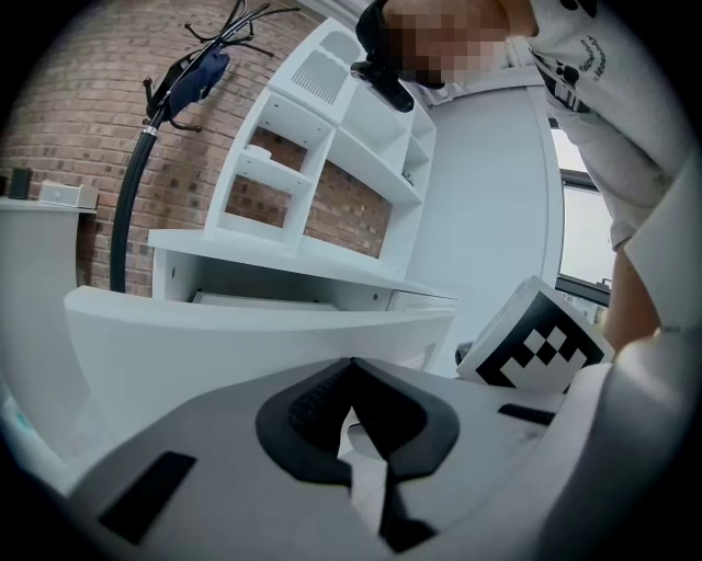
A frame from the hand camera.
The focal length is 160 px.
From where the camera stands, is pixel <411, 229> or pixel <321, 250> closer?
pixel <321, 250>

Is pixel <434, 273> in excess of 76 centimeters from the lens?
yes

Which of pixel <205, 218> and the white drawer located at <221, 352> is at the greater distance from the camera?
pixel <205, 218>

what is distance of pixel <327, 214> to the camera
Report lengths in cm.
93.6 centimeters

